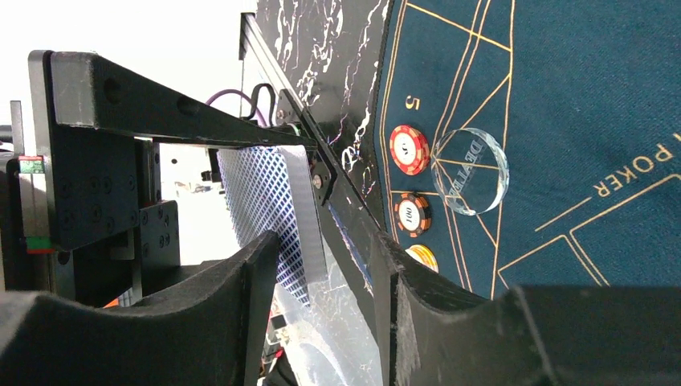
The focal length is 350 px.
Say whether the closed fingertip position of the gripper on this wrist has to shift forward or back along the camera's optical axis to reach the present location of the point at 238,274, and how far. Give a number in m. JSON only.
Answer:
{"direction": "back", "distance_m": 0.056}

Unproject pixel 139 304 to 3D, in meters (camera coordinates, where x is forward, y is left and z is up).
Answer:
(0.074, 0.043, -0.023)

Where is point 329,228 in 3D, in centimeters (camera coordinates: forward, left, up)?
(50.1, 1.6, -4.6)

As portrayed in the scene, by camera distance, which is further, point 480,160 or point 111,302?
point 480,160

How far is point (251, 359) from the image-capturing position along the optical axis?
99 millimetres

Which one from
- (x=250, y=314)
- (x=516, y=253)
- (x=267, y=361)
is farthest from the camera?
(x=267, y=361)

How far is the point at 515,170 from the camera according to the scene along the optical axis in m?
0.22

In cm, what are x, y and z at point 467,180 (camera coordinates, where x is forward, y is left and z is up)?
(25.2, -9.2, 1.2)

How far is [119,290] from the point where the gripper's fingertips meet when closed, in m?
0.09

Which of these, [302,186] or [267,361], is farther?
[267,361]

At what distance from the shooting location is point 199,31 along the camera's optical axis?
0.64 meters

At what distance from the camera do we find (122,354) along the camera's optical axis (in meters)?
0.05

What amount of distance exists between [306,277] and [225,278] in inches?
2.48

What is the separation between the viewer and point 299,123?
0.52 metres

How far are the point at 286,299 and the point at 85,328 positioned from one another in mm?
770

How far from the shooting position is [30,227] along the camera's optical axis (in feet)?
0.34

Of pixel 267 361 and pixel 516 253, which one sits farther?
pixel 267 361

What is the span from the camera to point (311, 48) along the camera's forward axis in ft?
1.48

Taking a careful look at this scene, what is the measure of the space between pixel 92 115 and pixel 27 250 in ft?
0.15

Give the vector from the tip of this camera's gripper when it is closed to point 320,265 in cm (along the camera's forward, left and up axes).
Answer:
(0.4, 0.1, -1.3)

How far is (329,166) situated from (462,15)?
26.4 centimetres

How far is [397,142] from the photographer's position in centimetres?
30.9

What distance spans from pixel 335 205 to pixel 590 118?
332 millimetres

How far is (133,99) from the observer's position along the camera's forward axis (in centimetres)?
11.7

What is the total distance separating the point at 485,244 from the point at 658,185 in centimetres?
11.2

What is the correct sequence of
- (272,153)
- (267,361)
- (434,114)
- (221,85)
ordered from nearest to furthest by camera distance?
(272,153) < (434,114) < (221,85) < (267,361)

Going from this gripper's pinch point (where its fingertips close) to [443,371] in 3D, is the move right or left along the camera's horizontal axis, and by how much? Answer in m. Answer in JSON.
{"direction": "right", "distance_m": 0.024}
